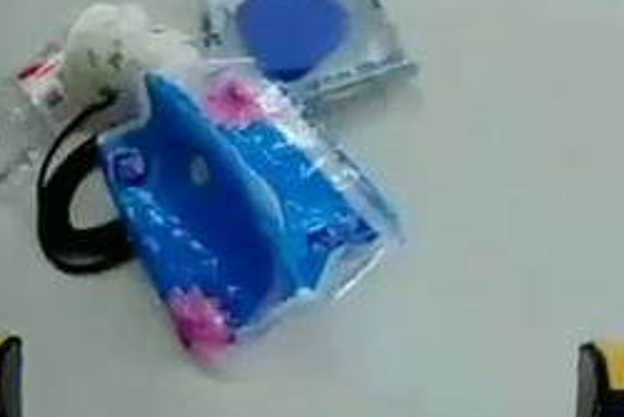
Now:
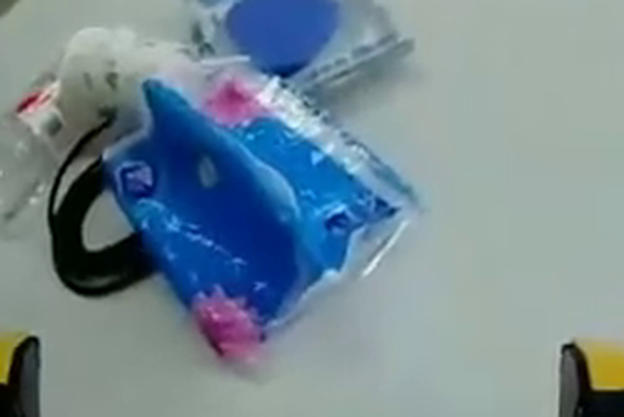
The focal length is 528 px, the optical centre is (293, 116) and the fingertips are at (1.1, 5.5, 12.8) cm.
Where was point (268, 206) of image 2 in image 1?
[253, 215]
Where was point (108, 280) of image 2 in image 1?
[90, 260]
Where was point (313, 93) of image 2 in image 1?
[312, 103]
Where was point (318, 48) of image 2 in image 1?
[323, 56]
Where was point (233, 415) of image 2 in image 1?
[205, 411]
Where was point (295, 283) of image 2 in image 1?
[270, 294]
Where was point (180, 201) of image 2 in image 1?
[169, 193]
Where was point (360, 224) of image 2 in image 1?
[341, 243]
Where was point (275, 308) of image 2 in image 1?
[248, 314]
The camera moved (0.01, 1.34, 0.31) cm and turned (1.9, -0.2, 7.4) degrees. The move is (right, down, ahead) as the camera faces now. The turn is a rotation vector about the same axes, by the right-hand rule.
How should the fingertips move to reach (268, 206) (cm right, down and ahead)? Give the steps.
Match in image 1: (253, 215)
Lens distortion: small
Without the rotation = (253, 215) rotated by (-1.9, 0.2, -7.4) degrees = (269, 237)
Disparity in y = 237 − 206 = 31 px
Pixels from centre = 237 − 116 = 121 px
Depth = (focal length × move down − pixels from centre × move ahead) / disparity = (528 × 1.34 − 121 × 0.31) / 31 = (707.52 − 37.51) / 31 = 670.01 / 31 = 21.6 cm
Right of the camera = (x − centre x) × depth / focal length = (268 − 293) × 21.6 / 528 = -1.0 cm
Down from the camera = (y − centre y) × depth / focal length = (206 − 116) × 21.6 / 528 = 3.7 cm
Offset = (right, down, depth) − fingertips = (-1.0, 3.7, 21.6) − (1.1, 5.5, 12.8) = (-2.1, -1.8, 8.8) cm
Would the fingertips close on that exact spot? no
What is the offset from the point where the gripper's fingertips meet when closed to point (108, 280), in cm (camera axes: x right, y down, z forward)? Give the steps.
Match in image 1: (90, 260)
Lens distortion: large, but it mostly cancels out here
Without the rotation = (90, 260) rotated by (-1.9, 0.2, -7.4) degrees = (112, 304)
Disparity in y = 304 − 280 = 24 px
Pixels from centre = 304 − 116 = 188 px
Depth = (focal length × move down − pixels from centre × move ahead) / disparity = (528 × 1.34 − 188 × 0.31) / 24 = (707.52 − 58.28) / 24 = 649.24 / 24 = 27.1 cm
Right of the camera ≈ -10.3 cm
Down from the camera ≈ 9.2 cm
Offset = (right, down, depth) − fingertips = (-10.3, 9.2, 27.1) − (1.1, 5.5, 12.8) = (-11.4, 3.7, 14.3) cm
Would the fingertips close on that exact spot? no
